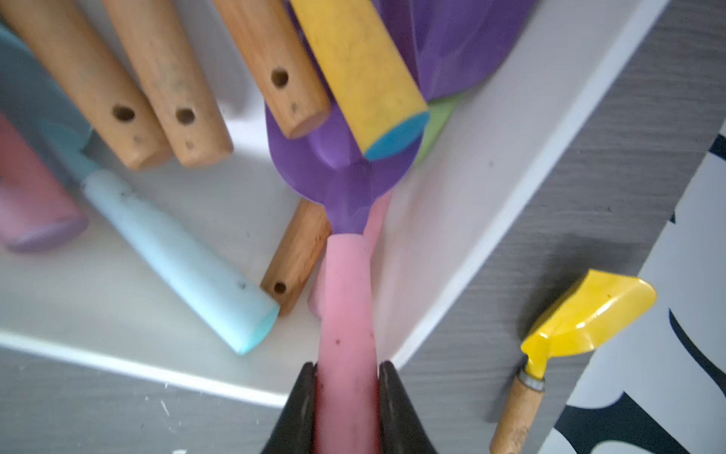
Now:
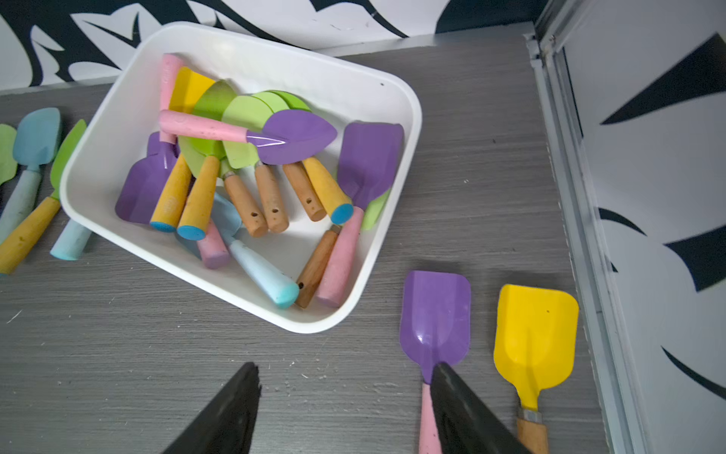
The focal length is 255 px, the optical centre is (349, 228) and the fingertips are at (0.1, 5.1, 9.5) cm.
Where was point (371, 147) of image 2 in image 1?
out of view
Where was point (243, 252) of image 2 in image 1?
[128, 219]
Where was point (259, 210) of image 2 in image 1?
[139, 99]
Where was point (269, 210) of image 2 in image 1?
[168, 114]
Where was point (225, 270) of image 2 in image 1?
[76, 248]
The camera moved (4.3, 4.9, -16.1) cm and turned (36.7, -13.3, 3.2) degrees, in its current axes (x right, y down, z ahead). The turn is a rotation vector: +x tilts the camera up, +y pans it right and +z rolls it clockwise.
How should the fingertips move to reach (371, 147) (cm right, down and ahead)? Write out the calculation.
In image 1: out of view, so can't triangulate
Estimated depth ≈ 29.5 cm
Right of the camera ≈ 2.5 cm
Down from the camera ≈ -8.8 cm
Offset = (right, down, depth) - fingertips = (2.5, -8.8, 29.5) - (0.1, 5.1, 9.5) = (2.4, -13.9, 20.0) cm
Would the fingertips close on that exact spot? no
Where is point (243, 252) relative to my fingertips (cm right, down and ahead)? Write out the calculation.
In image 1: (128, 219)
Lens distortion: small
Without the rotation = (128, 219) rotated by (-36.7, 13.3, -3.2) degrees = (188, 403)
Parallax in y = 403 - 252 = 151 px
Pixels from centre = 403 - 228 = 175 px
Depth = (focal length * move down - pixels from centre * move ahead) / parallax = (255 * 4.9 - 175 * (-16.1)) / 151 = (1249.5 - (-2817.5)) / 151 = 4067 / 151 = 26.9 cm
Right of the camera ≈ -11.3 cm
Down from the camera ≈ 2.4 cm
Offset = (right, down, depth) - fingertips = (-11.3, 2.4, 26.9) - (0.1, 5.1, 9.5) = (-11.4, -2.7, 17.4) cm
Would the fingertips close on that exact spot? no
